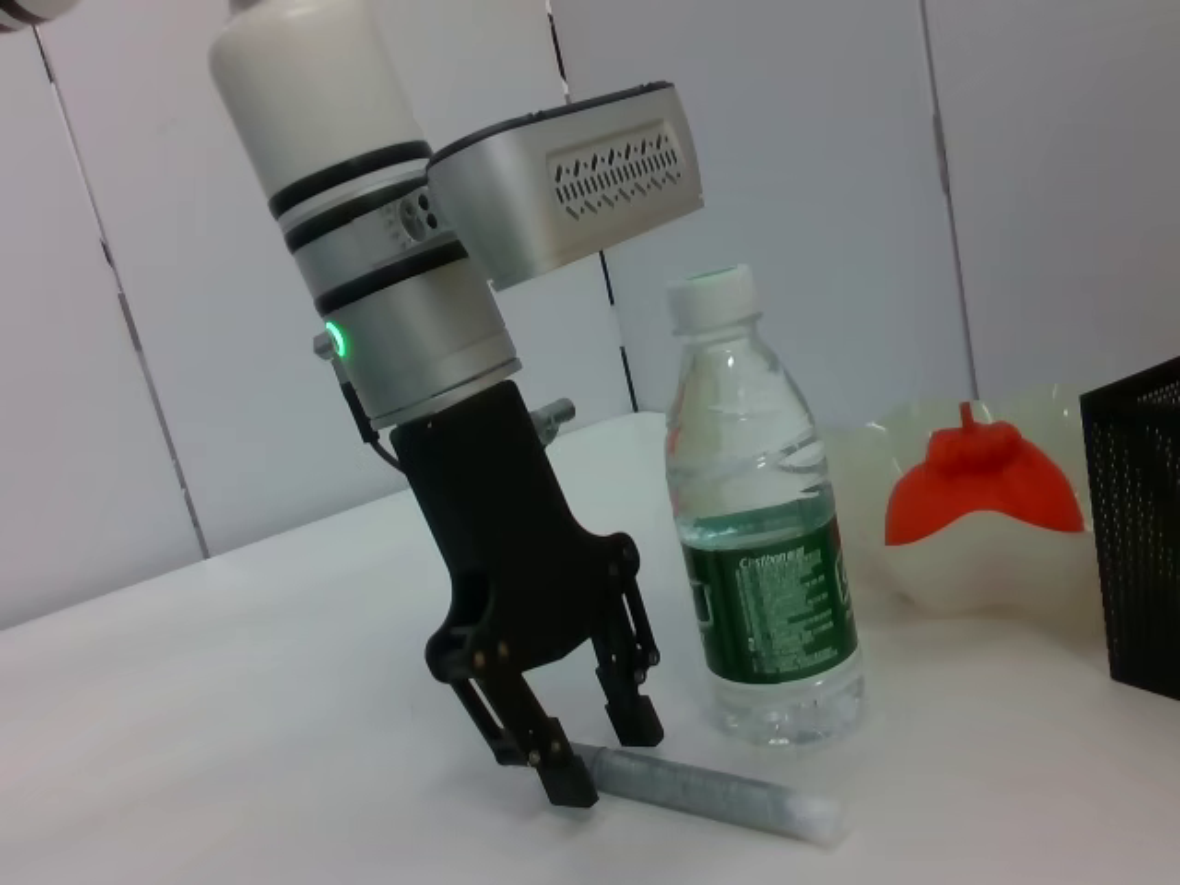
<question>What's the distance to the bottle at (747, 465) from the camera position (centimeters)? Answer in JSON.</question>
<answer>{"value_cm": 40}</answer>
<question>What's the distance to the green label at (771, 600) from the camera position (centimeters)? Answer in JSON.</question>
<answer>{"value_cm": 41}</answer>
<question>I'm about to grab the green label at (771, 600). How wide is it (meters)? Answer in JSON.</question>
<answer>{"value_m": 0.06}</answer>
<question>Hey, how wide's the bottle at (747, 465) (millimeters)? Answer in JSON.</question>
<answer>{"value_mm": 58}</answer>
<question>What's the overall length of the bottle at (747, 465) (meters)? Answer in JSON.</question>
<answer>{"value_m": 0.18}</answer>
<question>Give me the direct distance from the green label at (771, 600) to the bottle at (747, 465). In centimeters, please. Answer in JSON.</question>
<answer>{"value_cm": 5}</answer>
